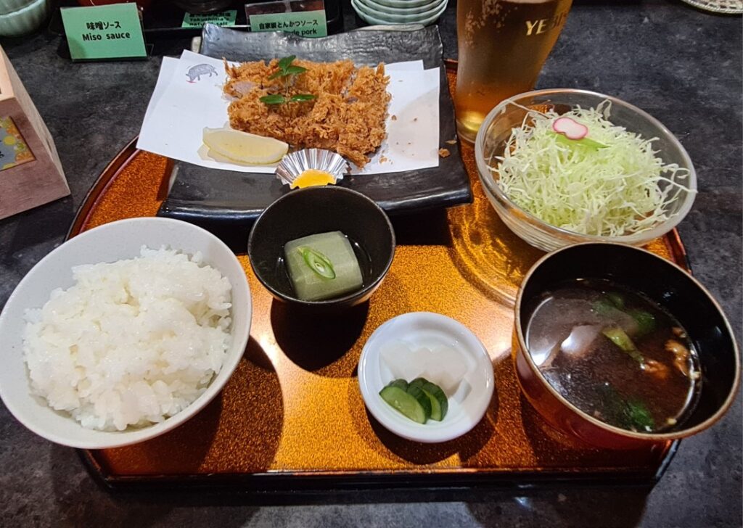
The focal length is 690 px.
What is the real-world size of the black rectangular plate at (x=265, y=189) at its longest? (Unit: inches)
8.5 inches

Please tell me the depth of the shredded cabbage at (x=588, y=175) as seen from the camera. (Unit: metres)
0.471 metres

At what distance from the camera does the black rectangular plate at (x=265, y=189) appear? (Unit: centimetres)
52.3 centimetres

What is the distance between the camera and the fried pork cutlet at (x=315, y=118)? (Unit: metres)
0.540 metres

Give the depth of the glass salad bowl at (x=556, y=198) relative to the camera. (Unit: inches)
18.5 inches

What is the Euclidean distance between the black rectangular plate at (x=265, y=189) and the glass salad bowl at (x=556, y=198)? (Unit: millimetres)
215 millimetres

